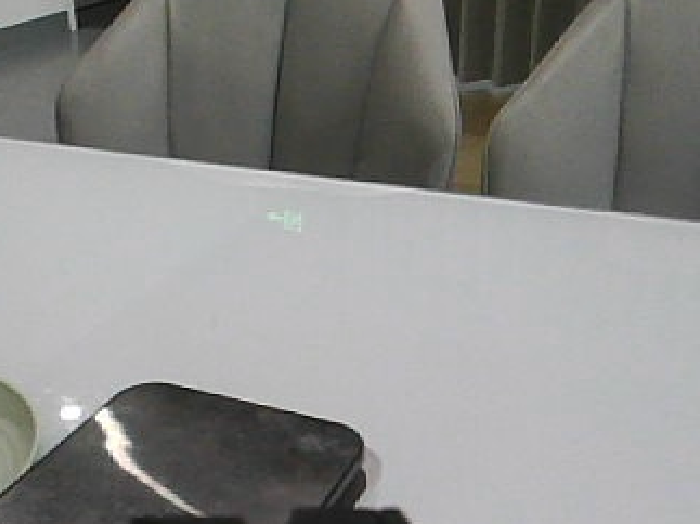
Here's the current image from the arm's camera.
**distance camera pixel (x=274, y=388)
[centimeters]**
63.4 centimeters.

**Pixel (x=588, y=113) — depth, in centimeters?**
113.6 centimeters.

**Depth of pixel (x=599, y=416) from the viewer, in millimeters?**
614 millimeters.

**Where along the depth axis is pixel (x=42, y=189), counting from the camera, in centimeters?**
97.2 centimeters.

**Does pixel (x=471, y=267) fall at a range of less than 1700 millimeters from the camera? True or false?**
True.

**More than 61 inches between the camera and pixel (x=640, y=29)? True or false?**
False.

